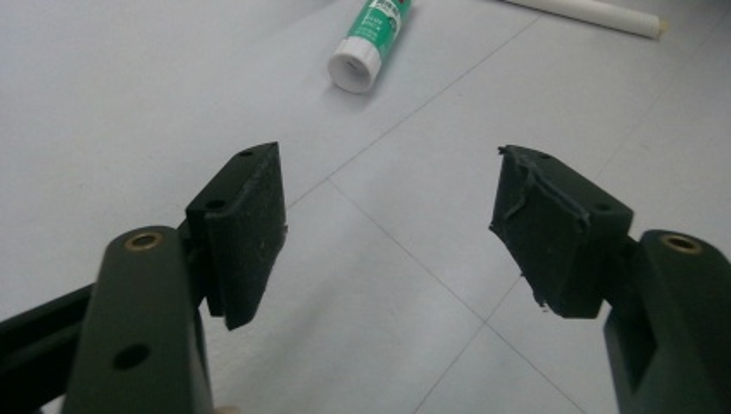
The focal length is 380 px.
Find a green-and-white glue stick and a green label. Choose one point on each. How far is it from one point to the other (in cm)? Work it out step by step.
Green-and-white glue stick: pixel (359, 57), depth ≈ 18.5 cm
Green label: pixel (376, 26), depth ≈ 19.7 cm
Gap across the image ≈ 2.3 cm
Depth gap = 19.7 - 18.5 = 1.2 cm
Total distance = √(gap across the image² + depth gap²) = √(2.3² + 1.2²) = 2.6 cm
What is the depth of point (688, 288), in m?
0.061
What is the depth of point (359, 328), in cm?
14.4
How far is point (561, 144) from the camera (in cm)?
20.1
